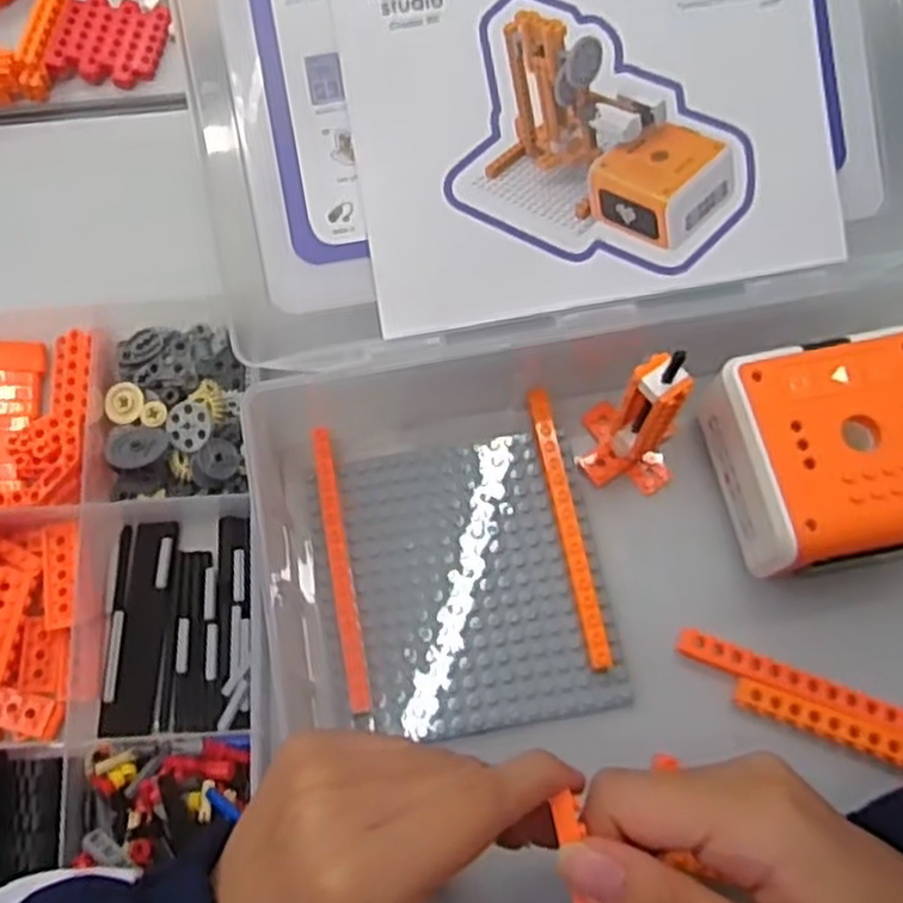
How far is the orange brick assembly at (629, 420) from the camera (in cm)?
37.7
